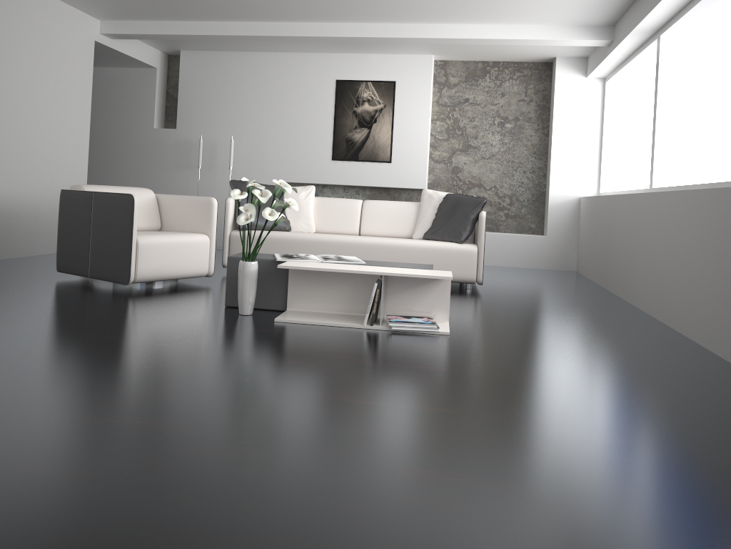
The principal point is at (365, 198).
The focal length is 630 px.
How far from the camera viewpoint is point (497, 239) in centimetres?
749

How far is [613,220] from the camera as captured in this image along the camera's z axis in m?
5.66

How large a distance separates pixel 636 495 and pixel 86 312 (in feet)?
9.58

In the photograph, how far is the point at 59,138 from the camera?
6.29 meters

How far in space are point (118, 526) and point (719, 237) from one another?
10.3 feet

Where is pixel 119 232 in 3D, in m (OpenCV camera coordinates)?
(-1.66, 0.23, 4.24)

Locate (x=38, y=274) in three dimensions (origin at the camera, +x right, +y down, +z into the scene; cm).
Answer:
(-249, 58, 479)

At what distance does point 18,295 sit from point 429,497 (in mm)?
3295

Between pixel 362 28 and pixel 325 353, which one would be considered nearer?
pixel 325 353

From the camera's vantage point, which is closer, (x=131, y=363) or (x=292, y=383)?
(x=292, y=383)

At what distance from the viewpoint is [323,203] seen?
598 cm

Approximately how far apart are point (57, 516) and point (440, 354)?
190 centimetres

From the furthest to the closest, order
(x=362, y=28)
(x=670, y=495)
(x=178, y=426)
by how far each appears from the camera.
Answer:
(x=362, y=28) > (x=178, y=426) > (x=670, y=495)

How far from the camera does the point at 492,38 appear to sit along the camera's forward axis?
245 inches

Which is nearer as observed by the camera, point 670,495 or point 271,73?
point 670,495

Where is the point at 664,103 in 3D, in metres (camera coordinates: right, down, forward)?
(2.49, -0.80, 5.24)

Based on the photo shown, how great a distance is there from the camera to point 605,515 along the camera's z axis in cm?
147

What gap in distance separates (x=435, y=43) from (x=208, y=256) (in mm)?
3303

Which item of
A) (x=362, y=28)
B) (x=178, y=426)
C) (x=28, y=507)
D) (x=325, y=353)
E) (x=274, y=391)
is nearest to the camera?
(x=28, y=507)

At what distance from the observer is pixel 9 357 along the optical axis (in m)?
2.51

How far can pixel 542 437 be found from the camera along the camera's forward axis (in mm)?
1947

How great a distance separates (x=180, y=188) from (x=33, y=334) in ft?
17.5

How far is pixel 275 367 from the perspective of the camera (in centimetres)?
258
